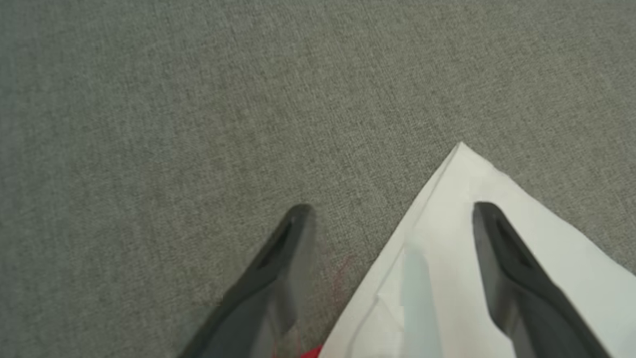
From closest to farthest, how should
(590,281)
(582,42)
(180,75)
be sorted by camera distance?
(590,281) → (180,75) → (582,42)

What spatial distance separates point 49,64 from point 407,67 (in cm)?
14.6

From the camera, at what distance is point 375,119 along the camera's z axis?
0.536 ft

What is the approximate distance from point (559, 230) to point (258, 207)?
0.118m

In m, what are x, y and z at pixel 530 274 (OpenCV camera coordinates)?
(0.042, 0.019, 0.073)

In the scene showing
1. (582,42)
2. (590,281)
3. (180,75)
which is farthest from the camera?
(582,42)

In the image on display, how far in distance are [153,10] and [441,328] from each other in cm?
17.4

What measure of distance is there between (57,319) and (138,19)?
0.119 metres

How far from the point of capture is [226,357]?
65 mm

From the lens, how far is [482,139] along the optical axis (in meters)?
0.163

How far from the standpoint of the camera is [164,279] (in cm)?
14.2

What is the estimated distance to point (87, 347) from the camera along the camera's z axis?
0.450ft

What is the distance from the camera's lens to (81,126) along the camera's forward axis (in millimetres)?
162

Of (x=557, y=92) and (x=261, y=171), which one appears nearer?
(x=261, y=171)

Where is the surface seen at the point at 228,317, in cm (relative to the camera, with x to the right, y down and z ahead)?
(-1.5, 2.4, 7.1)

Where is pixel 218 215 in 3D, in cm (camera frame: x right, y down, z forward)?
(-3.5, 1.3, 14.9)

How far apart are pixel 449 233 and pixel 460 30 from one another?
0.102 m

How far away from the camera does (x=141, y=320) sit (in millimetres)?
138

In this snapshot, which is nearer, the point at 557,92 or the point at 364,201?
the point at 364,201

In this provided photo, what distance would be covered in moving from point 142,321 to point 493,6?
0.205 meters

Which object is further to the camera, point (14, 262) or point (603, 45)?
point (603, 45)

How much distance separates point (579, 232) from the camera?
148 mm

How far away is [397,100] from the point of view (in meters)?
0.167
